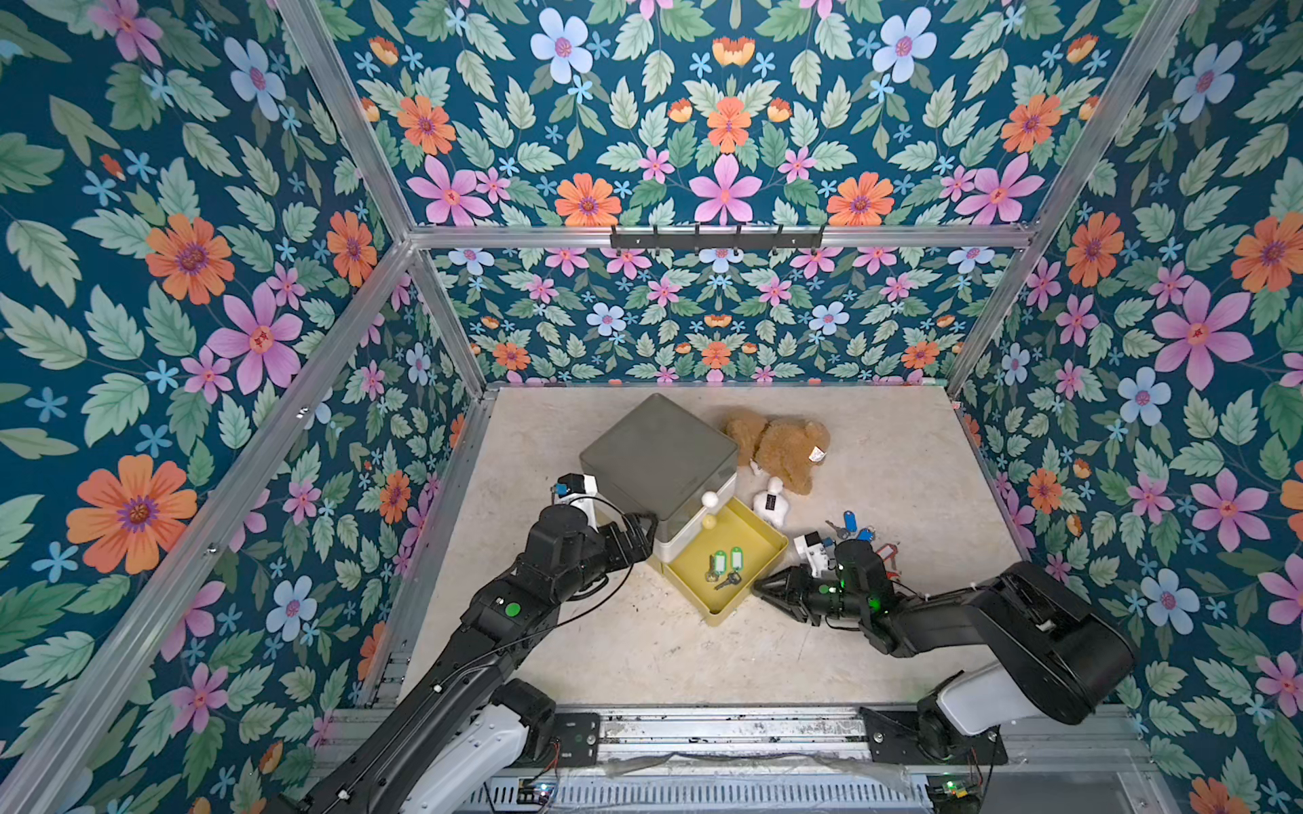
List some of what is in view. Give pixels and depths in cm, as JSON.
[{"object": "brown teddy bear", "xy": [785, 449], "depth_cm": 97.0}, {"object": "black hook rail", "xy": [657, 241], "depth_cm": 94.0}]
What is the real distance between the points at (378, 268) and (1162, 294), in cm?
124.7
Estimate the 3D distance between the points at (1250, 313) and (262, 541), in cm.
129.1
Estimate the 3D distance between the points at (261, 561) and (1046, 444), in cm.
130.0
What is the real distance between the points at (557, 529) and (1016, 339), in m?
1.009
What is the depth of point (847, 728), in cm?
76.6
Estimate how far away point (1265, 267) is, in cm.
59.0
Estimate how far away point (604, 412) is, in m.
1.172
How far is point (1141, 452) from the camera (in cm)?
76.2
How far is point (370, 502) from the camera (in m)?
0.885
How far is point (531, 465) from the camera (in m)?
1.079
